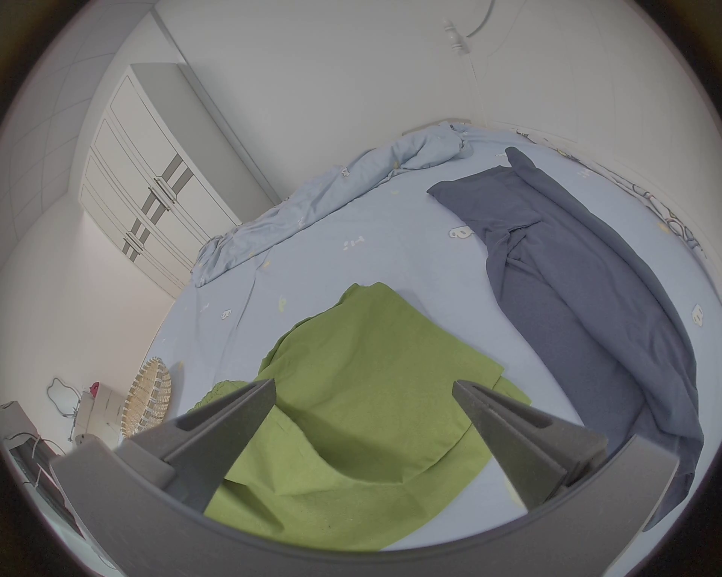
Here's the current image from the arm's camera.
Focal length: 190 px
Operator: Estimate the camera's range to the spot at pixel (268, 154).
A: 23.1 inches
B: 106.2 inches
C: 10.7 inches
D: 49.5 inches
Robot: D
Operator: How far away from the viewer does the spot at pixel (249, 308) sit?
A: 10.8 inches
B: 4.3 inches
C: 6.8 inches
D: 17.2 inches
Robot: D
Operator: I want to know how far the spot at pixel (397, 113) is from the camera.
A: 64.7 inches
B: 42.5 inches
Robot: B
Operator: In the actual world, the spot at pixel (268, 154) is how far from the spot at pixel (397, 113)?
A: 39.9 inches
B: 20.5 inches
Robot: A
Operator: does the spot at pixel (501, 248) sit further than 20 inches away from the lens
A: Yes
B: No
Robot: B
